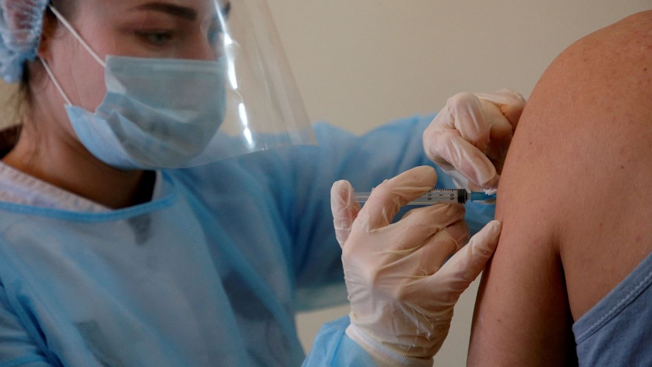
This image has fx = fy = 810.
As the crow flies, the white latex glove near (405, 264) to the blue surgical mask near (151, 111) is 23 centimeters.
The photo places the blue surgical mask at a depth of 61 centimeters.
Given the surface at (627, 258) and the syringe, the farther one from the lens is the syringe.
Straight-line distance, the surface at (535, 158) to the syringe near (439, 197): 12 centimeters.
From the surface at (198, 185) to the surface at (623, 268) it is 42 centimeters.
